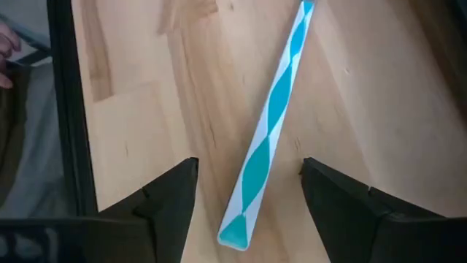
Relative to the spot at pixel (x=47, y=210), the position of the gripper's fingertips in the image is higher.
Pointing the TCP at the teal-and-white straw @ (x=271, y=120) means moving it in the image up.
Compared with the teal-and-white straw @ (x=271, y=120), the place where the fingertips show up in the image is lower.
